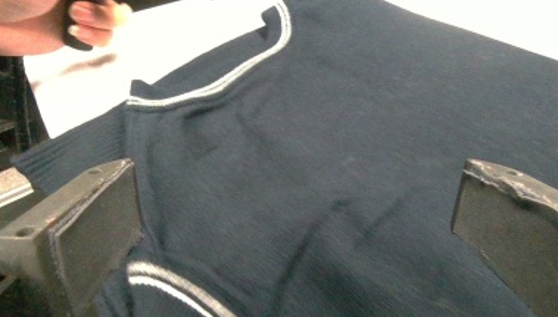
From the viewpoint of this photo, the surface at 541,241 is 7 cm away.
From the look of it, the surface at 402,195 is 16 cm from the camera.
The surface at 279,183 lies at roughly 17 cm from the camera.
